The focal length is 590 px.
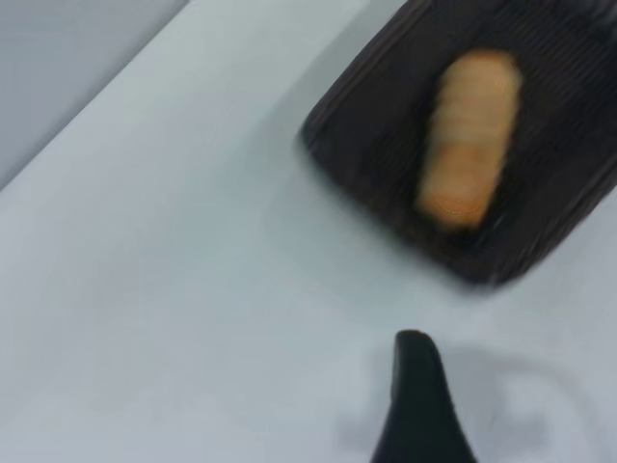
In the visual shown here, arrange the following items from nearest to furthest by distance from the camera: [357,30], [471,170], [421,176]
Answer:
1. [471,170]
2. [421,176]
3. [357,30]

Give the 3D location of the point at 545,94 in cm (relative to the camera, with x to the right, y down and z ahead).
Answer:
(19.9, -12.5, 51.4)

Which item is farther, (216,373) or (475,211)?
(216,373)

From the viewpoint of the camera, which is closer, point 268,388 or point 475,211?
point 475,211

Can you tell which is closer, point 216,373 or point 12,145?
point 216,373

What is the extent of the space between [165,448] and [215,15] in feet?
1.366

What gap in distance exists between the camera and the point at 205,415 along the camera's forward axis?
0.530 m

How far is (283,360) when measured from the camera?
526 mm

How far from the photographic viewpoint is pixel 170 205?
1.868ft

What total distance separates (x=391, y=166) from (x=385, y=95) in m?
0.063

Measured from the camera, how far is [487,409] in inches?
19.25

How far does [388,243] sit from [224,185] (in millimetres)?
166

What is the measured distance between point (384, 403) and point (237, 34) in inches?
14.87

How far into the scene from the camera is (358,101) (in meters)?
0.498

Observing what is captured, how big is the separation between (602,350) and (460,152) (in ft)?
0.644

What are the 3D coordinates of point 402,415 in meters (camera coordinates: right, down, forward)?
(0.014, 0.028, 0.094)

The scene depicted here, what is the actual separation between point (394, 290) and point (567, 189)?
0.163 m

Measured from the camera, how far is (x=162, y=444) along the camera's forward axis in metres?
0.533

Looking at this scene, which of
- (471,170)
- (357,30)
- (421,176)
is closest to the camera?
(471,170)

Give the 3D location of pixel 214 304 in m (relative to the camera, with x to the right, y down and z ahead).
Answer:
(-0.093, 0.061, 0.545)

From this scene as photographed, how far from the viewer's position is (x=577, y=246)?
1.632 feet

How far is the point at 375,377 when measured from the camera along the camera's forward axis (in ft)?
1.669

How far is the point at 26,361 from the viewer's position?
56.9 cm
